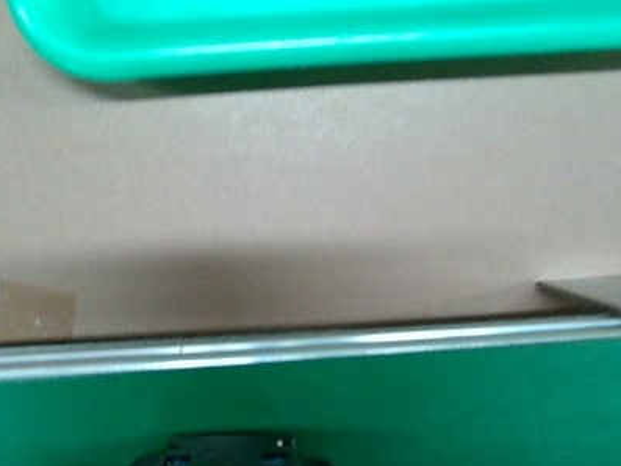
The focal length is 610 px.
In camera coordinates, pixel [312, 440] has a depth of 0.154 metres.
In the real scene, pixel [135, 374] and pixel [563, 344] are separated by 0.110 metres, point to point.
Of pixel [47, 222] and pixel [135, 374], the more remote from the camera is pixel [47, 222].
The distance from the camera to pixel [563, 344] is 0.156 metres.
In this image, the depth of pixel [362, 268] is roughly 0.225 metres.
The camera sees pixel [326, 149] at a depth of 0.220 metres.
